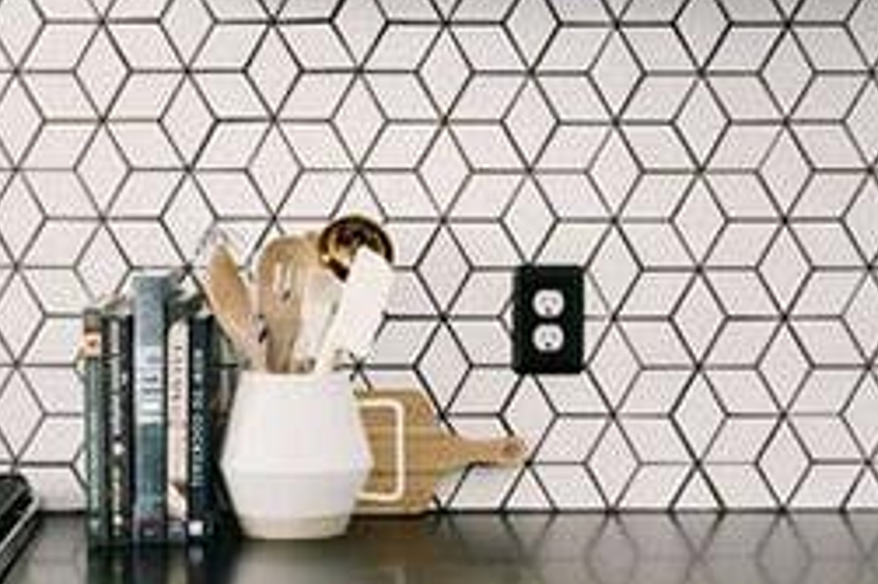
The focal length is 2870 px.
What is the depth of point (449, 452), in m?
3.316
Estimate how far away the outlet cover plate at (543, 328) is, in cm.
336.3
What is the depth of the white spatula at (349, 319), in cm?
318.4
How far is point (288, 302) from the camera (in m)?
3.219
